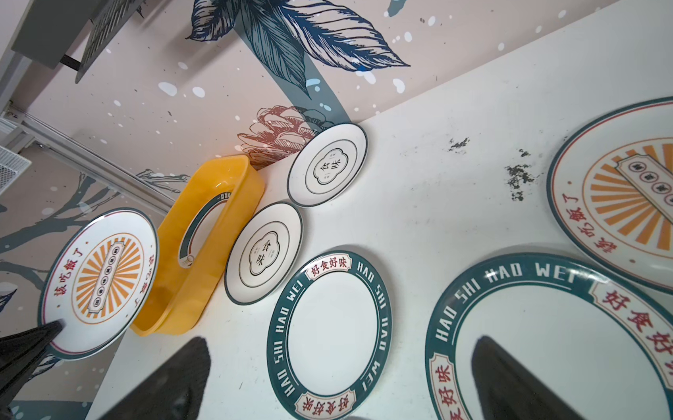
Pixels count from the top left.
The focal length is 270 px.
Between pixel 389,118 and pixel 565,259, the one more in the foreground is pixel 565,259.
Between pixel 427,363 and pixel 40,325, the one more in the foreground is pixel 427,363.
Between pixel 349,324 and pixel 287,140, the one more in the foreground is pixel 349,324.
Along the camera's viewing axis, pixel 398,161 is 41.6 centimeters out.
